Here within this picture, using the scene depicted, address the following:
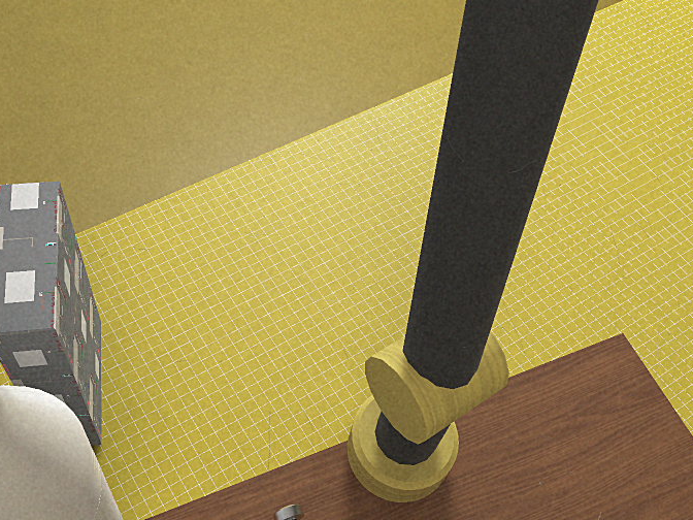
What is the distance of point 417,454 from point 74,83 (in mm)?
1638

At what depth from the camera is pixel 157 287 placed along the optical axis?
612 millimetres

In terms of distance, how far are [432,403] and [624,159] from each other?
405 mm

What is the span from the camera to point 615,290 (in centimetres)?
65.7

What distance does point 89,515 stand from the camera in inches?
14.33

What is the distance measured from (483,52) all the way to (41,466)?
0.748ft

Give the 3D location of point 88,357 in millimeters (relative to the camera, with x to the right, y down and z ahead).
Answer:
(-162, 61, 512)

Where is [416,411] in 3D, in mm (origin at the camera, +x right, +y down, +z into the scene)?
(36, 78, 426)

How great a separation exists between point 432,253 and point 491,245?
0.096 ft

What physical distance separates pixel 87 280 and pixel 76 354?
0.081m

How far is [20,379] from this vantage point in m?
0.444

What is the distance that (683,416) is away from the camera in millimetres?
604

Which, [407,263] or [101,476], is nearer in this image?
[101,476]

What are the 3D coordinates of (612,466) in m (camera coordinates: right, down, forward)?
(0.185, 0.144, 0.576)

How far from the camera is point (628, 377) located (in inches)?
24.24

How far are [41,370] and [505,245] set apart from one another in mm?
260

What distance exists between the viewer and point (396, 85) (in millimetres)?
2010

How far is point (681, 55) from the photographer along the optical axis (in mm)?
817

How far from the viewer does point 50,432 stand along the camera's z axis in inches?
12.94
